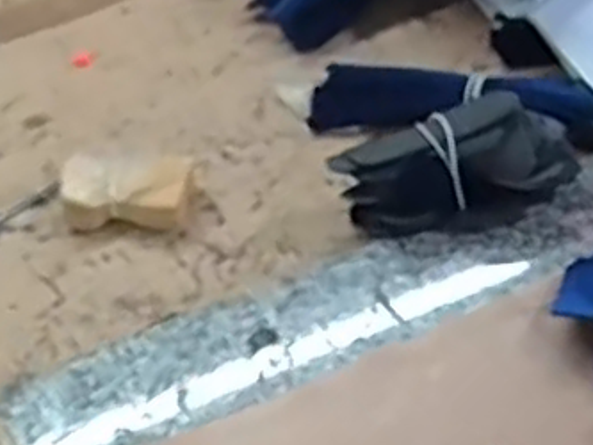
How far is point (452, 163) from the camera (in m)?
0.61
